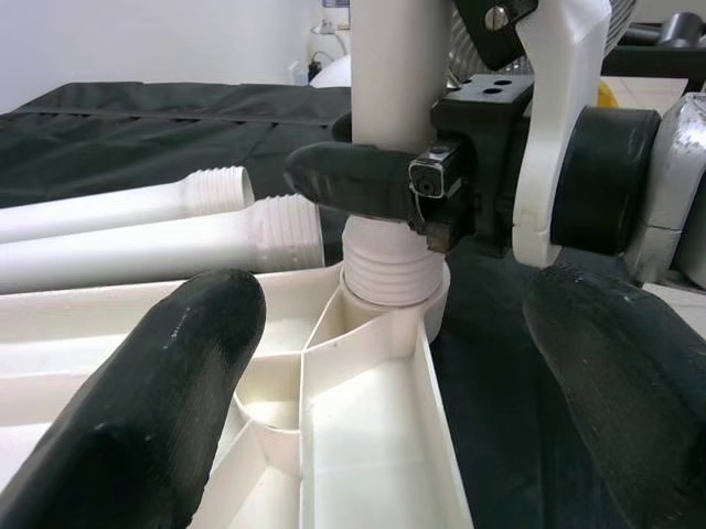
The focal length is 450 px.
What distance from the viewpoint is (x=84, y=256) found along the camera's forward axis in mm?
285

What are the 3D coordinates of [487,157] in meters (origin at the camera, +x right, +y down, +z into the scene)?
(0.043, -0.036, 0.150)

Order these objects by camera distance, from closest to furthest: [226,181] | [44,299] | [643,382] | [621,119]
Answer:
[643,382] → [621,119] → [44,299] → [226,181]

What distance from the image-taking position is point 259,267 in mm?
278

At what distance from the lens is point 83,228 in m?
0.303

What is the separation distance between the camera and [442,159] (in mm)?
143

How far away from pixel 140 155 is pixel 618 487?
18.76 inches

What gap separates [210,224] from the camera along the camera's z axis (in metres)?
0.289

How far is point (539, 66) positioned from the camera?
130 mm

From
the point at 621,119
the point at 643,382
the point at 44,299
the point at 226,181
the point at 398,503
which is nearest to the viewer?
the point at 643,382

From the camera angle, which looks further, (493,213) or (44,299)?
(44,299)

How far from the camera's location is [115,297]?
247 mm

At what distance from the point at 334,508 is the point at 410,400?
5.9 centimetres

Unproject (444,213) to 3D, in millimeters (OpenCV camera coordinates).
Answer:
(30, -18, 158)

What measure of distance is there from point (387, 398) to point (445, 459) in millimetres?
45

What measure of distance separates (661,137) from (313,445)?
174 mm

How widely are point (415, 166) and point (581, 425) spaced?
9.3 centimetres

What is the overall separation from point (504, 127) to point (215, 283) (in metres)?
0.106

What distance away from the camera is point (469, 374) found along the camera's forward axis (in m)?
0.225

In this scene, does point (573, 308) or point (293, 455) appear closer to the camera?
point (573, 308)

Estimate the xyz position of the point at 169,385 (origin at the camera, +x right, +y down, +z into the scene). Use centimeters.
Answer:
(-2.6, 1.6, 6.0)

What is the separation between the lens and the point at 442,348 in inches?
9.41
